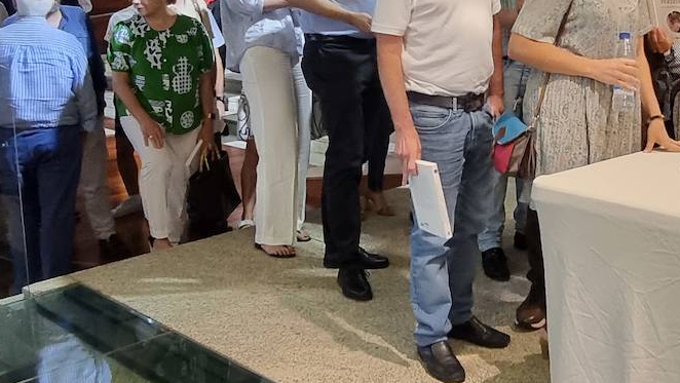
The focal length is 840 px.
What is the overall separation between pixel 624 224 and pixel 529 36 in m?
0.65

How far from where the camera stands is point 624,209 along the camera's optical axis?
1.68 metres

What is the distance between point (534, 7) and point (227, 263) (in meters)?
1.96

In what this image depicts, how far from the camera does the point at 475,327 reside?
2.66 metres

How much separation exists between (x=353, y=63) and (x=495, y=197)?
0.83m

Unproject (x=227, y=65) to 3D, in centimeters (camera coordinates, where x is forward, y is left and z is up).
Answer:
(382, 49, 57)

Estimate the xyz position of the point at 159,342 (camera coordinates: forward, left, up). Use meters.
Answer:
(2.99, 0.59, -0.50)

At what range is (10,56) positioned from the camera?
11.0ft

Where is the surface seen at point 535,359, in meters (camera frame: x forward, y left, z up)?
(2.57, -0.60, -0.52)

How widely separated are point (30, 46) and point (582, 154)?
7.35 feet

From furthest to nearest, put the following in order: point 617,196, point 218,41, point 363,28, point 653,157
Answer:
point 218,41 > point 363,28 > point 653,157 > point 617,196

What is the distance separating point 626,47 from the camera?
213 centimetres

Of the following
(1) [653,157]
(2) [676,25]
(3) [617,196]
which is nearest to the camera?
(3) [617,196]

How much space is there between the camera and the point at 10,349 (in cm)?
312

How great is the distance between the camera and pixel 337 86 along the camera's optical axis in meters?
3.09

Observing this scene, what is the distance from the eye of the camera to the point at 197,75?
12.1ft

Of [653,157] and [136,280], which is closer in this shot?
[653,157]

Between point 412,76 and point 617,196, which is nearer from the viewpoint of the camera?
point 617,196

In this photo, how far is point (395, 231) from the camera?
3.89 metres

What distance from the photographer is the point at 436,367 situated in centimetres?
250

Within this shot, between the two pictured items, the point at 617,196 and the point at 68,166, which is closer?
the point at 617,196

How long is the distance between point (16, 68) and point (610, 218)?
2474 mm

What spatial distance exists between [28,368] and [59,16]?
1406 mm
